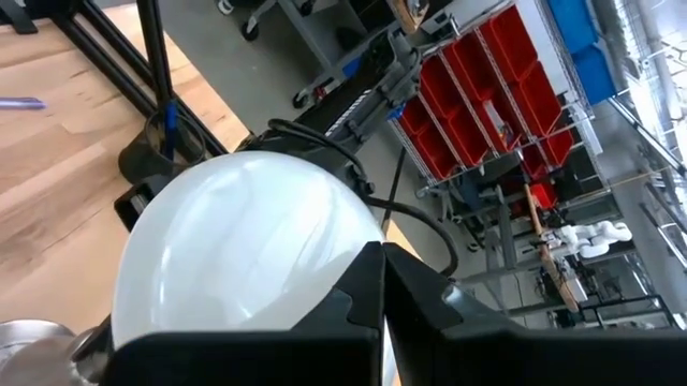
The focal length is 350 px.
Query: How far back from the lens is the point at (473,253)? Tell me briefly.
Result: About 3.93 metres from the camera.
Query: Can you measure the point at (324,47) to the point at (580,288)? Tell me briefly.
Result: The distance is about 3.01 metres.
Query: In this image, which is closer: the point at (513,239) or the point at (324,47)? Tell me briefly.
Result: Pretty sure it's the point at (324,47).
Query: Estimate the camera's range to the point at (588,227). Tell me briefly.
Result: It's about 2.84 metres away.
